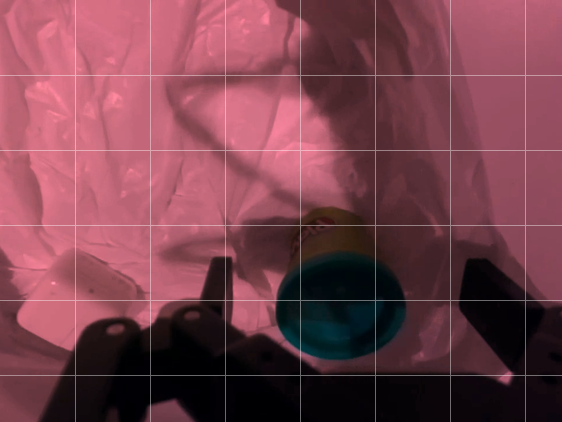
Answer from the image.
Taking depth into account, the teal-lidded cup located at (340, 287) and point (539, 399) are 9.9 cm apart.
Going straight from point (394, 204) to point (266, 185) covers 6.2 cm.
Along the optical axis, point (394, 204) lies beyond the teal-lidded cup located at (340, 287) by 3.2 cm.
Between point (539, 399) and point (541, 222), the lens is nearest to point (539, 399).
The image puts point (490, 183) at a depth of 20.4 cm.
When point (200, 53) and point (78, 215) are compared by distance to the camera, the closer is point (200, 53).
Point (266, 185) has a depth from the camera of 20.7 cm.
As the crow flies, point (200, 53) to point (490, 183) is 14.4 cm.
